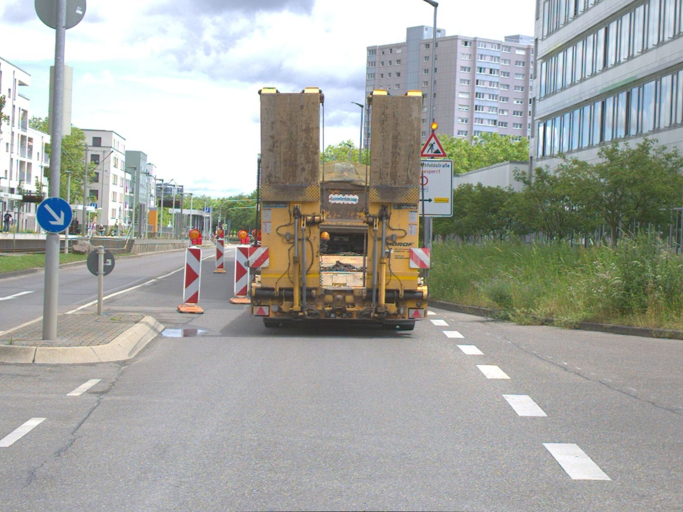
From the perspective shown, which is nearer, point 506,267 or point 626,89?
point 506,267

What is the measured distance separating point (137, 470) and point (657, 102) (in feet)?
168

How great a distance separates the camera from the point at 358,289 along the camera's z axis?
2070cm

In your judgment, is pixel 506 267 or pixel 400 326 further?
pixel 506 267

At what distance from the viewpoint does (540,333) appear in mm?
22664

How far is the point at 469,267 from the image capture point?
34.3 m

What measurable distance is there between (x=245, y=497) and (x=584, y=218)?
1380 inches

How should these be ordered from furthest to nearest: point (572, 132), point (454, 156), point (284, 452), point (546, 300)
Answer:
point (572, 132)
point (454, 156)
point (546, 300)
point (284, 452)

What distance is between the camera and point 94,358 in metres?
16.2

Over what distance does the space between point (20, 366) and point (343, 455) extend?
22.3 ft

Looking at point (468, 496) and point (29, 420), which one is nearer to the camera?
point (468, 496)

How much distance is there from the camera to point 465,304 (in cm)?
2886

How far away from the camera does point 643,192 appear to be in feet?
109

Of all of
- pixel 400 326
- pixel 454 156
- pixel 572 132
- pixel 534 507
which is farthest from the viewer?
pixel 572 132

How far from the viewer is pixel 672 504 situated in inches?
330

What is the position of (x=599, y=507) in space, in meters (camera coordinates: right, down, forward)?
(1.46, 1.41, 8.28)

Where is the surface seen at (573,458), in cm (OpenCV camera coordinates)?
(160, 139, 1006)

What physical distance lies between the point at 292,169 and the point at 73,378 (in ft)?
20.2

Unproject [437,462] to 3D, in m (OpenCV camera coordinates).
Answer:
(0.65, 1.39, 9.91)

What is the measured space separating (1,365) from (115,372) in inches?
57.1

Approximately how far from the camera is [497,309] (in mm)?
26817

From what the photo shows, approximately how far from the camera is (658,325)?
22.0 m

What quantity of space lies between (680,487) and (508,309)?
16.8m
